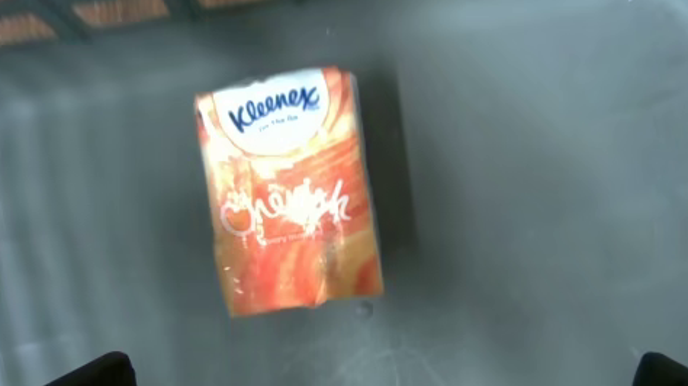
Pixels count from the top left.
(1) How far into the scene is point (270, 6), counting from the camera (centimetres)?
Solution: 17.2
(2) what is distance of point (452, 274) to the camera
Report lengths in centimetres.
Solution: 18.3
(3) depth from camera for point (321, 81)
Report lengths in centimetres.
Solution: 15.2
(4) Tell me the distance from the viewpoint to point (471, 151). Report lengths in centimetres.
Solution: 18.4
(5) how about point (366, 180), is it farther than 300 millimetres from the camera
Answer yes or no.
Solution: no
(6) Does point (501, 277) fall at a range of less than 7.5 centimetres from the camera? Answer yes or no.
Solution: no
